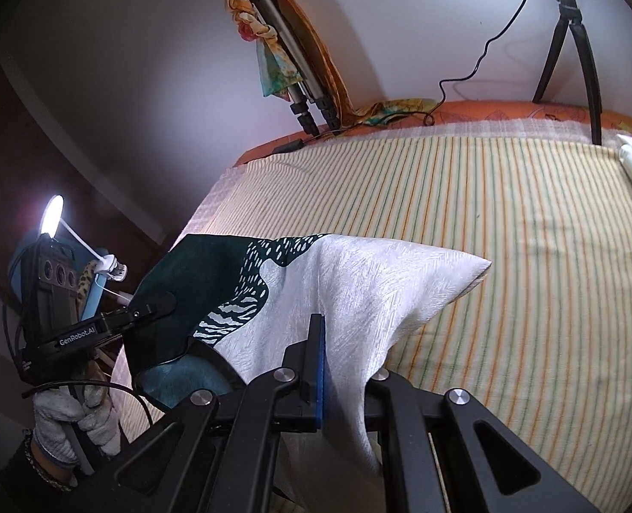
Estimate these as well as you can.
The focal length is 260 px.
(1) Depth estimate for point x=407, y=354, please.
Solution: around 17.0 cm
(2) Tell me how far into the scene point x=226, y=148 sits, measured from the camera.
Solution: around 64.6 cm
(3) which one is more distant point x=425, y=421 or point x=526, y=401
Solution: point x=526, y=401
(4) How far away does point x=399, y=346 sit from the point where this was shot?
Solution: around 17.6 cm
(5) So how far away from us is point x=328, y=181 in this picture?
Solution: around 34.5 cm
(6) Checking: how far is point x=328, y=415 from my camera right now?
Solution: around 8.3 cm
